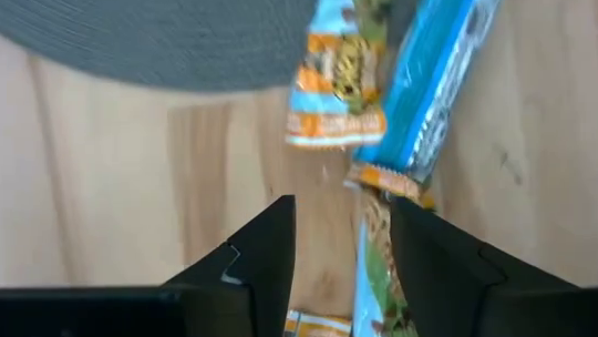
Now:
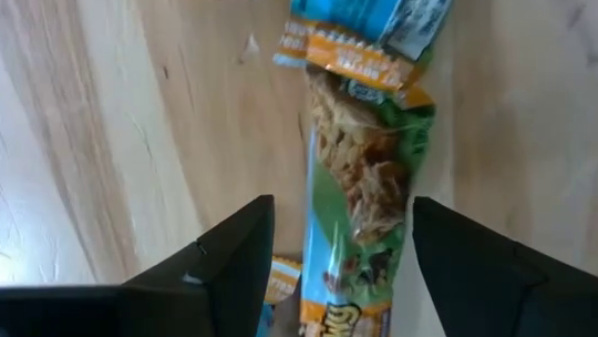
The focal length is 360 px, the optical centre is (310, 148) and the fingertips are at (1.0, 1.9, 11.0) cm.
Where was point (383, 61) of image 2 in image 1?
[406, 181]
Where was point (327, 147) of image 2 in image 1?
[375, 231]
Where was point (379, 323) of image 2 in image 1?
out of view
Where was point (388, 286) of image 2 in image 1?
[415, 333]
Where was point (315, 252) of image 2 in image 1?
[364, 306]
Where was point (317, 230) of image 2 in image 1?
[367, 287]
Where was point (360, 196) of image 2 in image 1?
[396, 263]
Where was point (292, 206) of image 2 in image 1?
[345, 277]
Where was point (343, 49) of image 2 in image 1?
[384, 174]
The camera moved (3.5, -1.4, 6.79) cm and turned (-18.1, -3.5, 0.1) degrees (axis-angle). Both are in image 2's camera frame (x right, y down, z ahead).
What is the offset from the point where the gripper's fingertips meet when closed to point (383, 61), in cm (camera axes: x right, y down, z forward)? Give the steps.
Match in image 1: (406, 181)
Lens distortion: small
With the camera's turn undone = (406, 181) rotated by (18.1, 3.5, -0.1) degrees = (432, 65)
Shift in x = 432 - 383 = 49 px
Pixels from centre = 432 - 310 = 122 px
Depth = (focal length * move right - pixels from centre * move ahead) / shift = (360 * 3.5 - 122 * 6.79) / 49 = (1260 - 828.38) / 49 = 431.62 / 49 = 8.8 cm
Right of the camera = (x - centre x) * depth / focal length = (383 - 310) * 8.8 / 360 = 1.8 cm
Down from the camera = (y - centre y) * depth / focal length = (61 - 148) * 8.8 / 360 = -2.1 cm
Offset = (right, down, depth) - fingertips = (1.8, -2.1, 8.8) - (1.0, 1.9, 11.0) = (0.8, -4.0, -2.2) cm
Between the fingers? no
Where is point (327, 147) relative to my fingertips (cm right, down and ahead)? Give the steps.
Match in image 1: (375, 231)
Lens distortion: small
With the camera's turn undone = (375, 231) rotated by (18.1, 3.5, -0.1) degrees = (397, 116)
Shift in x = 397 - 327 = 70 px
Pixels from centre = 397 - 310 = 87 px
Depth = (focal length * move right - pixels from centre * move ahead) / shift = (360 * 3.5 - 87 * 6.79) / 70 = (1260 - 590.73) / 70 = 669.27 / 70 = 9.6 cm
Right of the camera = (x - centre x) * depth / focal length = (327 - 310) * 9.6 / 360 = 0.5 cm
Down from the camera = (y - centre y) * depth / focal length = (147 - 148) * 9.6 / 360 = 0.0 cm
Offset = (right, down, depth) - fingertips = (0.5, 0.0, 9.6) - (1.0, 1.9, 11.0) = (-0.5, -1.9, -1.4) cm
Between the fingers? no
